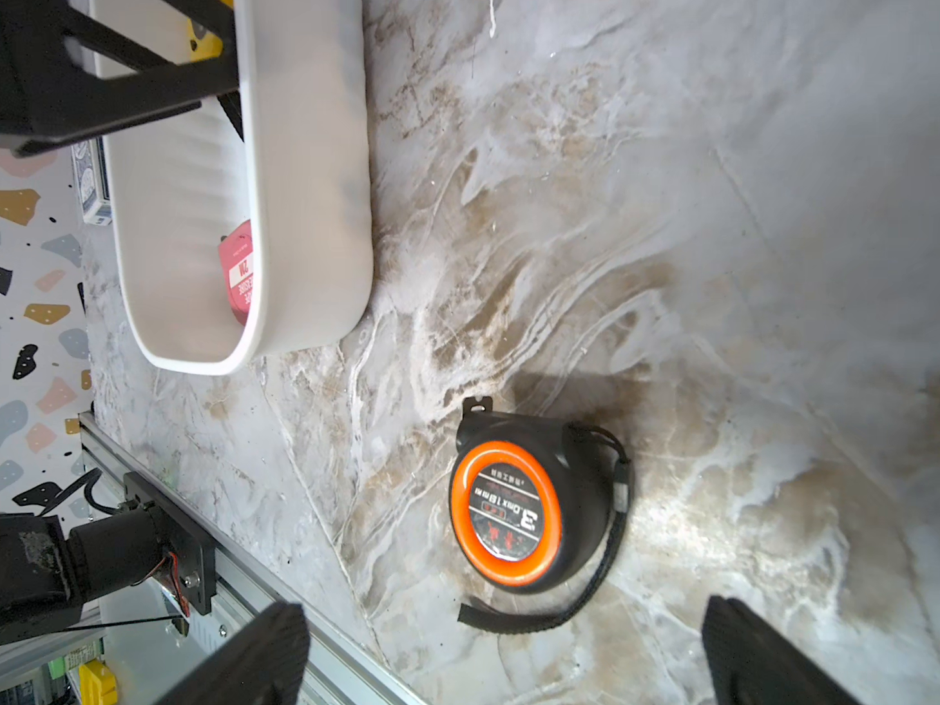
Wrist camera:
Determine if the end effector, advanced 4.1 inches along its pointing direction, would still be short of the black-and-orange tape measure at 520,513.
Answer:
No.
